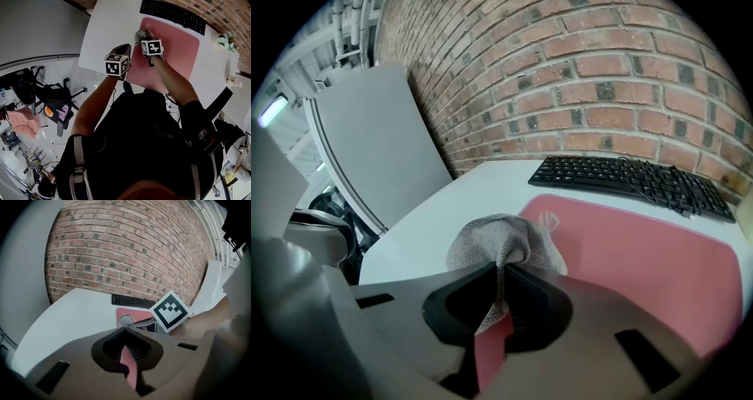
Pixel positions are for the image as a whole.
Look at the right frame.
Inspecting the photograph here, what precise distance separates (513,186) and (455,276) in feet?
0.716

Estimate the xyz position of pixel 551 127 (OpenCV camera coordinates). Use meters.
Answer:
(0.130, -0.202, 0.268)

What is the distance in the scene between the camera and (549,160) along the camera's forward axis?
0.266 m

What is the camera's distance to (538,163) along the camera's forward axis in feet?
1.076

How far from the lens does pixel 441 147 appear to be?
69.3cm

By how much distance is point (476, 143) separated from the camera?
1.590 ft

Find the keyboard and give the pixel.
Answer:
(627,180)

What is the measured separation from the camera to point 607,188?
148 mm

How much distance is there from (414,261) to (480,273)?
170 millimetres

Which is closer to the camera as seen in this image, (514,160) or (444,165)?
(514,160)

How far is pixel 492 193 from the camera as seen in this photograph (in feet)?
0.870

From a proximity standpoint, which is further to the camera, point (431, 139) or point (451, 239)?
point (431, 139)

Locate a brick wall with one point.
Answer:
(603,85)

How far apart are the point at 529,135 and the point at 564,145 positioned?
4.30 inches

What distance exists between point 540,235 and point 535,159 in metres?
0.311

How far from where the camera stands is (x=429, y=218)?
10.49 inches

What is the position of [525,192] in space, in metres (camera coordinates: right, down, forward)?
(0.045, -0.023, 0.231)

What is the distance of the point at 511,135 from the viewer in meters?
0.357

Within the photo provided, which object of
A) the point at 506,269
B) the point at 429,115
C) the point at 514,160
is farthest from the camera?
the point at 429,115

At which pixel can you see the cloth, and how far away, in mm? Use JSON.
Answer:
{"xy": [502, 238], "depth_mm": 110}
